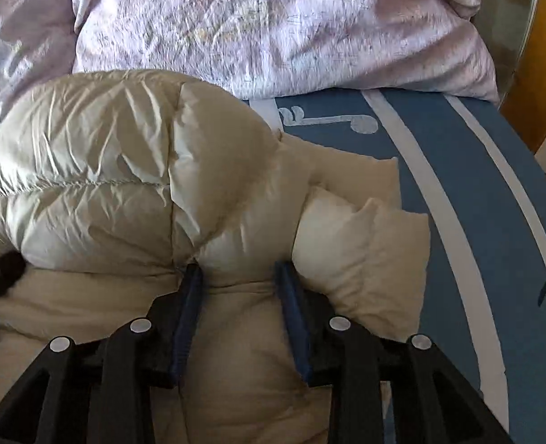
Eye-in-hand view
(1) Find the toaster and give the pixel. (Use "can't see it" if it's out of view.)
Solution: can't see it
(2) How far is the spot at pixel (193, 55) from where the picture was taken? Answer in a sentence.
Solution: The distance between the camera and the spot at pixel (193, 55) comes out to 9.2 inches.
(3) how much deeper in the frame is the spot at pixel (200, 43) than the spot at pixel (194, 139)
Answer in a sentence.
Solution: Along the optical axis, the spot at pixel (200, 43) is offset behind the spot at pixel (194, 139) by 5.0 inches.
